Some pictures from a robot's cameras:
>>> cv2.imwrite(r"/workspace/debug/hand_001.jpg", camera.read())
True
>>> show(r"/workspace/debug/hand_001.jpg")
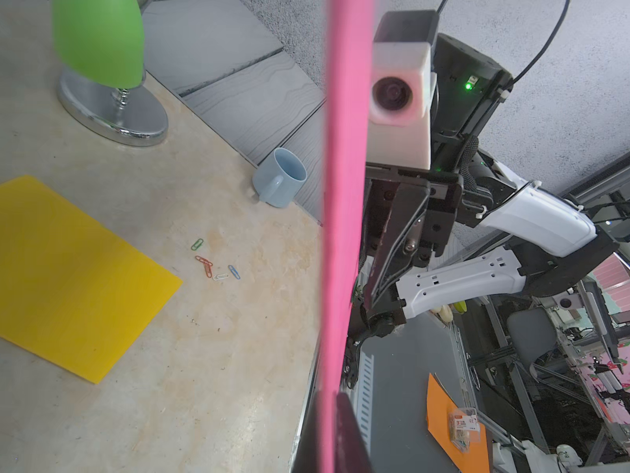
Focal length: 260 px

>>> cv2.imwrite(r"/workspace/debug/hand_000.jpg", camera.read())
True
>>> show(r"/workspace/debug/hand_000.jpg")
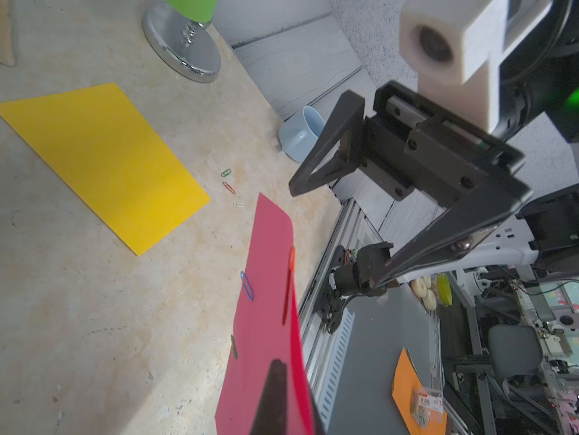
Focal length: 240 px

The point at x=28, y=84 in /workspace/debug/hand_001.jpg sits 0.39 m from the camera.
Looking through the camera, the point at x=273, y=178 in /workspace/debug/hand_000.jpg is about 0.55 m away.
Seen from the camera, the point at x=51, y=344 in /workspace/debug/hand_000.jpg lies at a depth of 0.22 m.
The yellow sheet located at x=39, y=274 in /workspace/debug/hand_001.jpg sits 0.29 m from the camera.
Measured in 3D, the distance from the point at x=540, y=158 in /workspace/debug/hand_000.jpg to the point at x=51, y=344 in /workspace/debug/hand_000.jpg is 0.89 m.
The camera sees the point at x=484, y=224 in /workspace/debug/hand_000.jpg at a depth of 0.13 m.
